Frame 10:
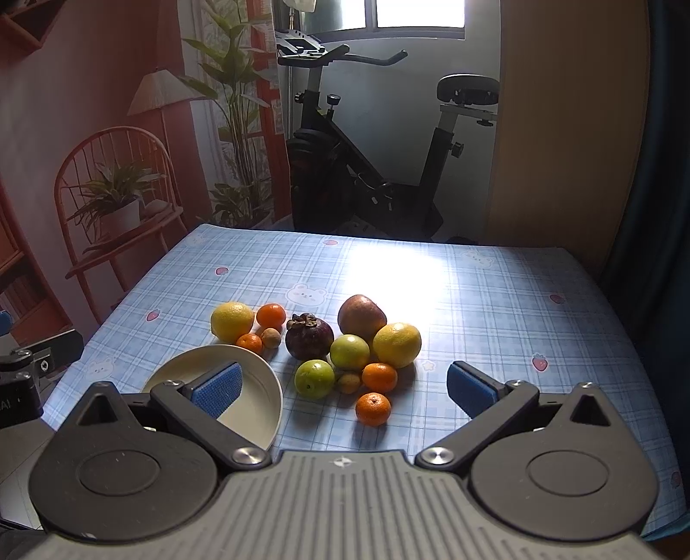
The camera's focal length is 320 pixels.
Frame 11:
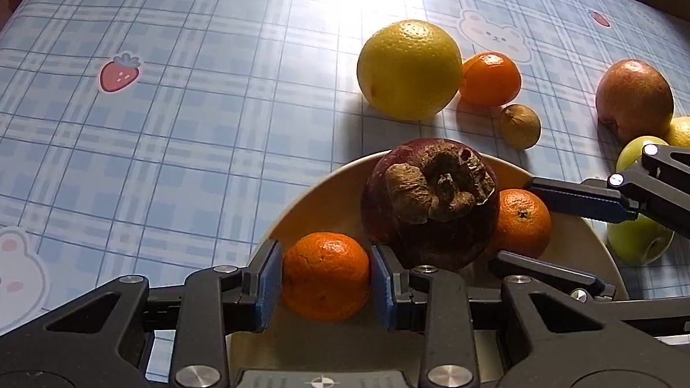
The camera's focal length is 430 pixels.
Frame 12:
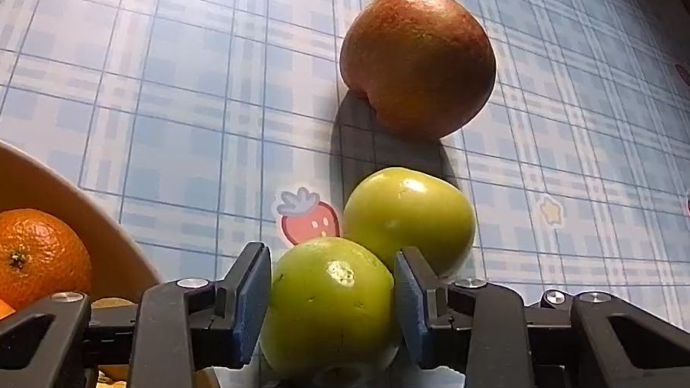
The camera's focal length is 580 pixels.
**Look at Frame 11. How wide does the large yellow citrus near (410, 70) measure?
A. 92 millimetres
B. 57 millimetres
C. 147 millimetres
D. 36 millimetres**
B.

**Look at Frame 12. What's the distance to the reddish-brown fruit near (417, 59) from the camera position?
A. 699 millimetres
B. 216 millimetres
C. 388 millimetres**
B.

